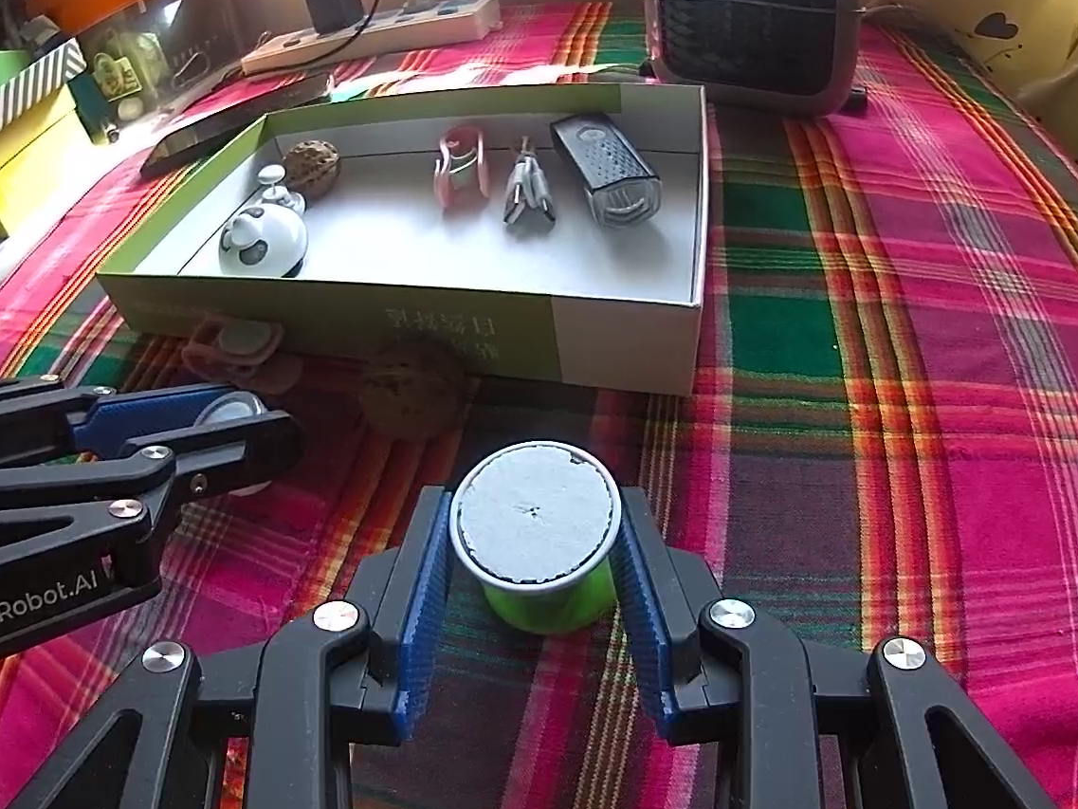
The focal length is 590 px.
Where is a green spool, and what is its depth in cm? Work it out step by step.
Location: (538, 510)
Endpoints: (450, 530), (613, 543)
Apparent size = sqrt((613 - 450)^2 + (543 - 530)^2) = 164 px
True size: about 3.1 cm
Depth = focal length * true size / apparent size = 590 * 3.1 / 164 = 11.2 cm
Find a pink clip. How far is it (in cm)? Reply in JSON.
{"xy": [464, 159], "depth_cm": 24.9}
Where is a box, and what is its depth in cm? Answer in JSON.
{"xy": [575, 301], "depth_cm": 14.5}
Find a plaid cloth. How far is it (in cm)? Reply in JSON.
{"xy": [954, 421], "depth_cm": 14.1}
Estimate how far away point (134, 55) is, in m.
0.484
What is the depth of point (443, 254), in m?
0.225
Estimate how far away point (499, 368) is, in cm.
17.2
